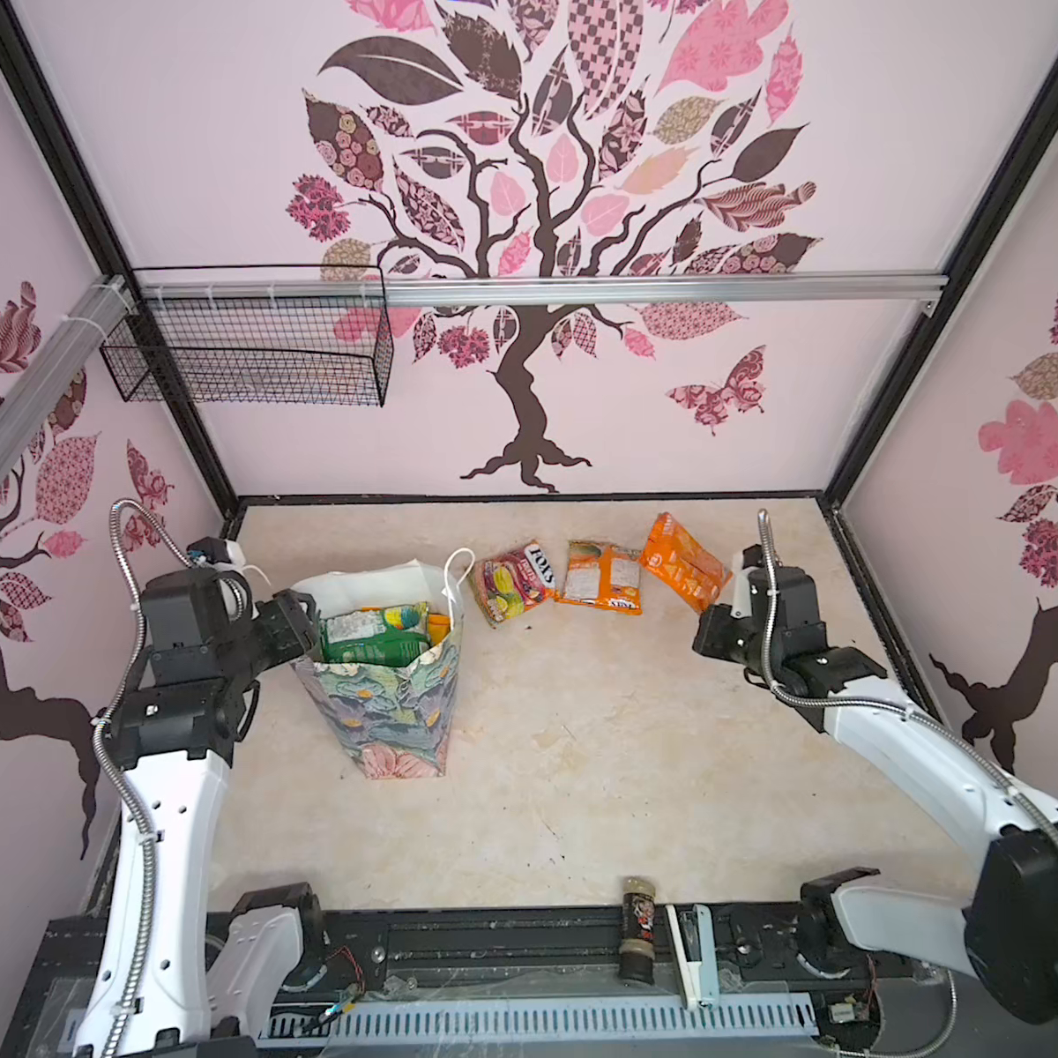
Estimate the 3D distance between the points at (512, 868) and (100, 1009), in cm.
52.5
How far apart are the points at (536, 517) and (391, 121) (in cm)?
65.9
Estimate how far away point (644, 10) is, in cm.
70.8
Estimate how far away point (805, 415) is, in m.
1.17
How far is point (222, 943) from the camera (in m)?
0.59
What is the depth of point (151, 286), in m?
0.93
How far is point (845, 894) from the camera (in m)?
0.64
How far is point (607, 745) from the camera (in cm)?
92.4
